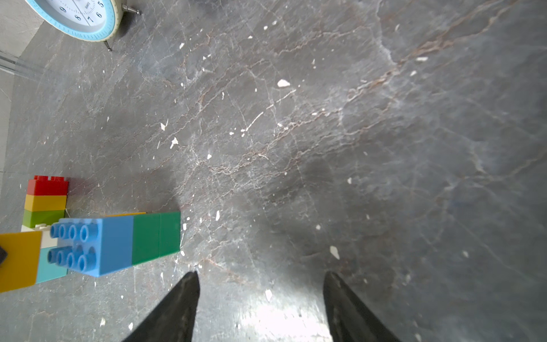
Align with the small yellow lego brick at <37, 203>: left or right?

Left, that's it.

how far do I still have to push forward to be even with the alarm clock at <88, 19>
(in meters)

About 0.197 m, forward only.

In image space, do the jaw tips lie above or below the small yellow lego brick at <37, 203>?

In the image, the jaw tips are below the small yellow lego brick at <37, 203>.

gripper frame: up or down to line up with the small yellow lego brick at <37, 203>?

Move the gripper down.

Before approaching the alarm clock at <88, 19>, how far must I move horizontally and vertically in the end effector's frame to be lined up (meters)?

You'd move 0.197 m left and 0.134 m up.

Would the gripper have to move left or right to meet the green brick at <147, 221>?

Left for the green brick at <147, 221>.

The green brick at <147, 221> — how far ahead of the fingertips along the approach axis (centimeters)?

About 4.7 cm, forward only.

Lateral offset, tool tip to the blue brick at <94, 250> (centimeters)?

10.3 cm left.

